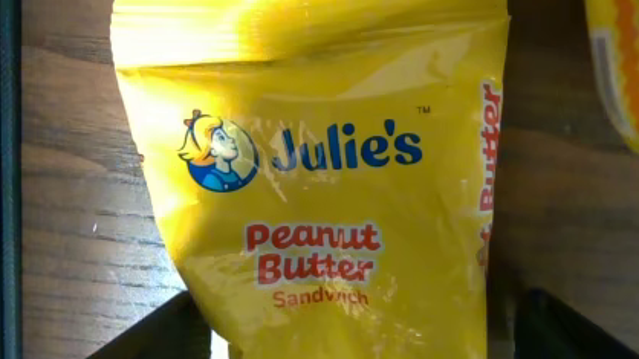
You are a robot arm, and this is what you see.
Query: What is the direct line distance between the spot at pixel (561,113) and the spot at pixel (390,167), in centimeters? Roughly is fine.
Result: 4
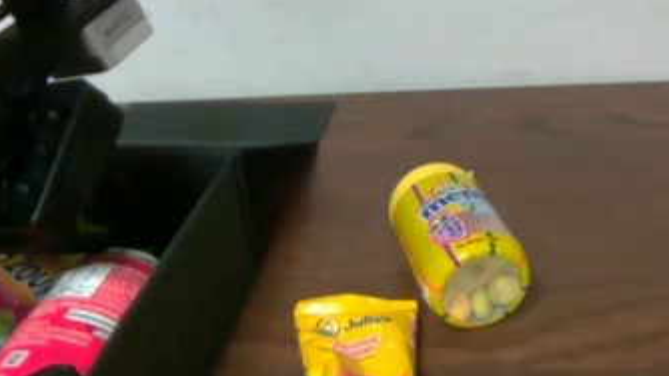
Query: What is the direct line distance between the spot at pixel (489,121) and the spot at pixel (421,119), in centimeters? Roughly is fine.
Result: 6
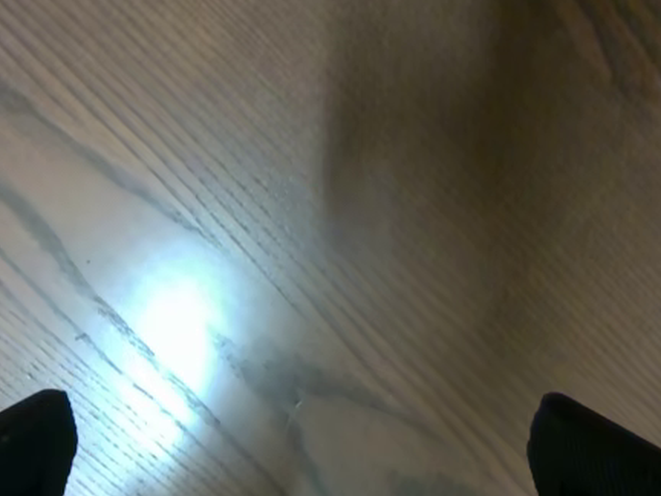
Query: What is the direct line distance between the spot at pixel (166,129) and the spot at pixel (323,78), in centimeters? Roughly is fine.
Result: 8
